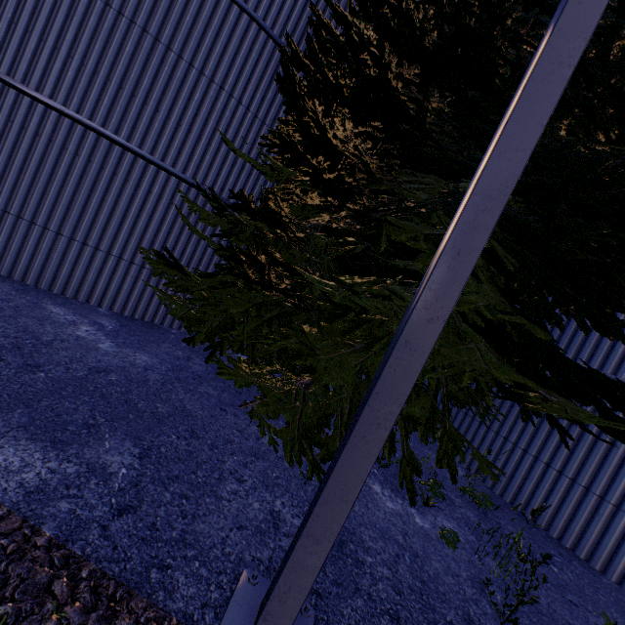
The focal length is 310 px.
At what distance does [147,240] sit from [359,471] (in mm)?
5703

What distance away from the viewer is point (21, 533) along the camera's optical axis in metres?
1.69

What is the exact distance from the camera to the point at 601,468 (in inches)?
198

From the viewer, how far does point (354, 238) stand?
5.59 metres

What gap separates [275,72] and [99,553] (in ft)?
24.3

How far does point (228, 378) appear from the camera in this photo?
3035 millimetres

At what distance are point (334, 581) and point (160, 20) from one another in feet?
25.4

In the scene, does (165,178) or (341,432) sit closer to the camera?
(341,432)

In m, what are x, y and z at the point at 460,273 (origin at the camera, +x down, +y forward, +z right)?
(-0.20, 1.58, 0.75)

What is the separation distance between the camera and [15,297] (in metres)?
4.52

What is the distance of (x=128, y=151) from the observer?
17.4ft

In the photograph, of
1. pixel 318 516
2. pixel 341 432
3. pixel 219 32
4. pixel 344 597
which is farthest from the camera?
pixel 219 32

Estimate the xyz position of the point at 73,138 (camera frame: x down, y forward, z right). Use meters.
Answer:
(-2.79, 5.00, -3.82)

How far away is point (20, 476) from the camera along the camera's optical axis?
205 cm

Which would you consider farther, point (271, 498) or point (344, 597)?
point (271, 498)

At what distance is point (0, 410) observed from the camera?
2.48m

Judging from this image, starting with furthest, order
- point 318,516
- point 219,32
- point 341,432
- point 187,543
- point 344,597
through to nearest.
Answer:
point 219,32, point 341,432, point 344,597, point 187,543, point 318,516

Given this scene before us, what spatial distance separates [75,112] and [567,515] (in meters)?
10.3

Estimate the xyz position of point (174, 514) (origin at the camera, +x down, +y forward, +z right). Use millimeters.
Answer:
(1490, 2309, -1021)

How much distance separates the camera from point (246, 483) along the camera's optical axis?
9.79 ft

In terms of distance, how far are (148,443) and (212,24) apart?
6.62 meters

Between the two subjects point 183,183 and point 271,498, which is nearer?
point 271,498

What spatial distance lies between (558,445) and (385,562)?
14.8 feet
